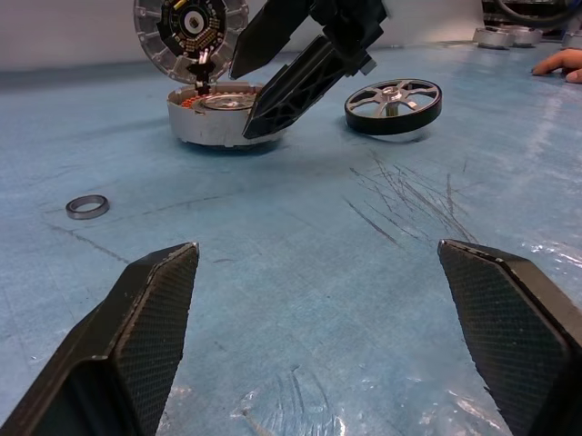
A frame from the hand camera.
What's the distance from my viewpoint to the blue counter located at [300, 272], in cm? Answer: About 15.8 centimeters.
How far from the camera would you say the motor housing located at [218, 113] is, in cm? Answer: About 24.6 centimeters.
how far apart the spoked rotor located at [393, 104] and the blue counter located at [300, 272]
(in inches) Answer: About 8.6 inches.
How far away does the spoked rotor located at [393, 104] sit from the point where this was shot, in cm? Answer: About 31.4 centimeters.
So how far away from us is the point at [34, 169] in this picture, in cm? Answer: About 23.7 centimeters.
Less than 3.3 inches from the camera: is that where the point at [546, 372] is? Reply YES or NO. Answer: YES.
